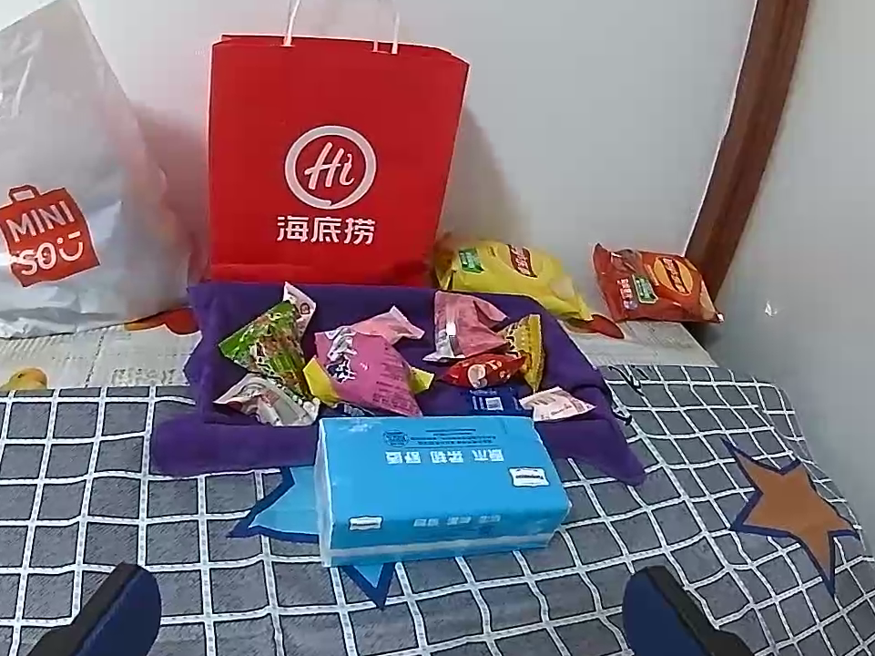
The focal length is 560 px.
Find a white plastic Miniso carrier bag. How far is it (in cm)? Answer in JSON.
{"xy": [36, 188], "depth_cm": 38.0}
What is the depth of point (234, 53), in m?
0.389
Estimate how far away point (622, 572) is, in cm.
37.6
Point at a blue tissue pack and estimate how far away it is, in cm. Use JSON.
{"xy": [437, 488], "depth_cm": 33.9}
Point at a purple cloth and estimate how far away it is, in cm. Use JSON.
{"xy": [218, 415], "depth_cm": 38.5}
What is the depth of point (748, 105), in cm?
58.7
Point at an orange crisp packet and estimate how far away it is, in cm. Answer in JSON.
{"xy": [651, 283], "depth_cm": 68.1}
